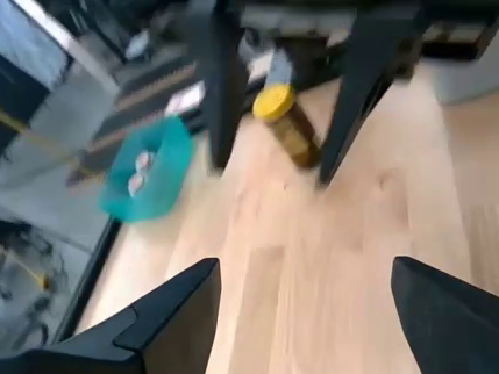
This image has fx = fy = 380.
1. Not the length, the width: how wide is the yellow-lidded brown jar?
1.7 inches
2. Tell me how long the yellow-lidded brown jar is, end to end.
4.3 inches
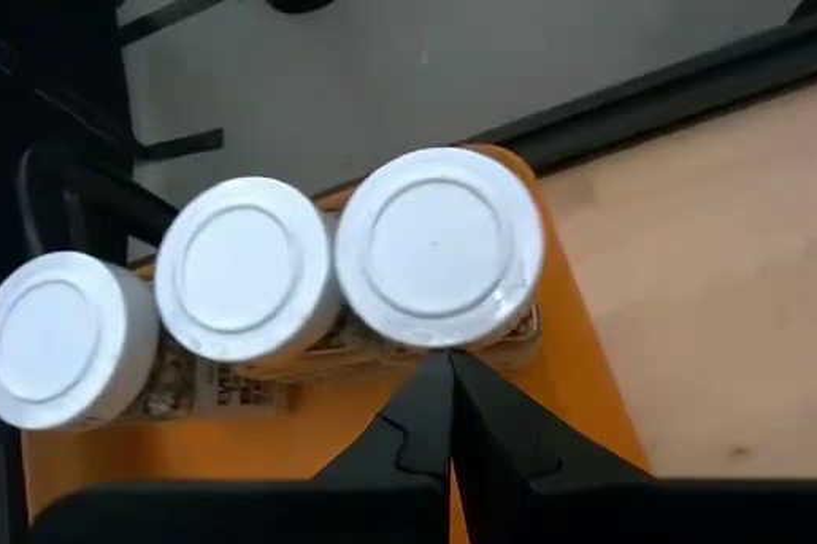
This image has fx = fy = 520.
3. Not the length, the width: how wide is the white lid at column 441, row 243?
1.7 inches
